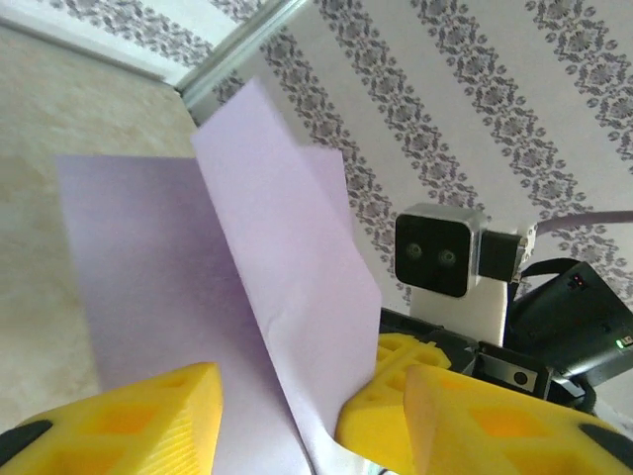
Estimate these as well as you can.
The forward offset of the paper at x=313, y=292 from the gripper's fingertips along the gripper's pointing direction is 33 mm.
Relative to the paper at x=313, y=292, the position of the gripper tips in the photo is lower.
